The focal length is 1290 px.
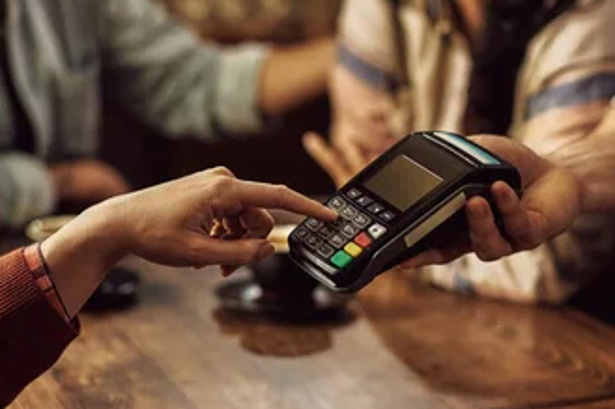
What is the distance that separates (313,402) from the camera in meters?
1.45

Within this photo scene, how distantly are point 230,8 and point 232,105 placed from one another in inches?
65.5

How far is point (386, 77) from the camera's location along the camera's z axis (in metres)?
2.60

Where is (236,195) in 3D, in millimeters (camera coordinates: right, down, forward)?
(-69, -9, 1271)

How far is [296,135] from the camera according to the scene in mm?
3775

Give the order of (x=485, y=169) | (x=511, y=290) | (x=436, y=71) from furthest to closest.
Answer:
(x=436, y=71)
(x=511, y=290)
(x=485, y=169)

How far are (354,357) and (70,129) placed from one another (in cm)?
153

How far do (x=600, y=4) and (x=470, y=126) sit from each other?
1.12ft

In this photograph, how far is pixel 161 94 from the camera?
9.98 feet

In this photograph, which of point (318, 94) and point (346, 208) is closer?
point (346, 208)

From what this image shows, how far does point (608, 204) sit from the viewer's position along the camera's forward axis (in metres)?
1.63

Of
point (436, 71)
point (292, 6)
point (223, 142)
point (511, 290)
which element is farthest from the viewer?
point (292, 6)

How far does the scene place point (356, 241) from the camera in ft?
4.25

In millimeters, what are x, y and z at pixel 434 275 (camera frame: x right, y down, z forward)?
(193, 108, 1954)

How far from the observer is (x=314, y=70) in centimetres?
299

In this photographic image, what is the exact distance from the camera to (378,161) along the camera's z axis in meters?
1.38

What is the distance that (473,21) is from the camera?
2.46 metres

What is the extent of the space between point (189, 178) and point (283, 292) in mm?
506

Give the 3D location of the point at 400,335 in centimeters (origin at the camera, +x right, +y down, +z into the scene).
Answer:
(12, 17, 171)

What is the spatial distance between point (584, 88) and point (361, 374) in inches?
30.7

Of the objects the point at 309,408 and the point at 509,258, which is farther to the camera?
the point at 509,258

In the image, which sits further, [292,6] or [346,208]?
[292,6]

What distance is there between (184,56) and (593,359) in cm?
163
